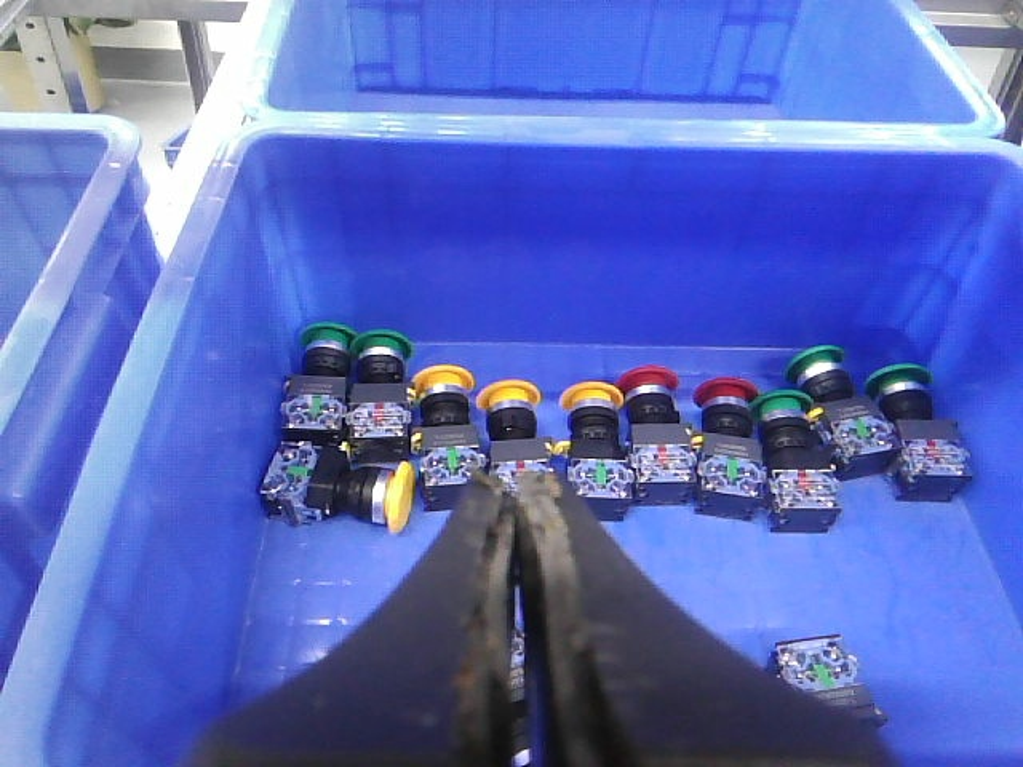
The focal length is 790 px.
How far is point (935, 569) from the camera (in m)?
0.427
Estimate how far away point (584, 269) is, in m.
0.469
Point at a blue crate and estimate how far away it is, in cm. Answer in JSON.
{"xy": [811, 67], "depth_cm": 66.0}
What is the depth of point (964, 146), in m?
0.421
